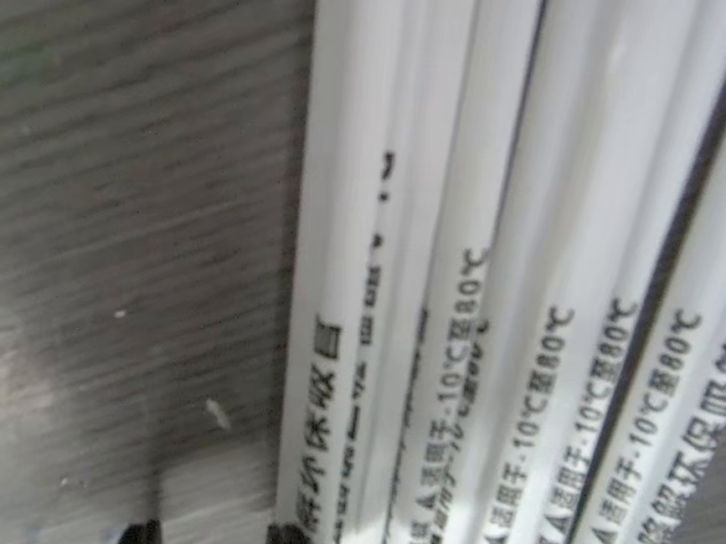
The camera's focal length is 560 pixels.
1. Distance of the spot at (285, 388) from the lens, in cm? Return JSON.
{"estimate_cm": 9.5}
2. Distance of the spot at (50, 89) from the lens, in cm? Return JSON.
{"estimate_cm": 6.4}
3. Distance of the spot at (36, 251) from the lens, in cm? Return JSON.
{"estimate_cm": 7.2}
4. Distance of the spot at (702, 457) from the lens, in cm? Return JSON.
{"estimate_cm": 12.5}
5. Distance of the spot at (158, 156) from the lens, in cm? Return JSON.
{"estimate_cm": 7.2}
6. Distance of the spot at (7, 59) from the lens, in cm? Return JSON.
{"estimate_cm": 6.1}
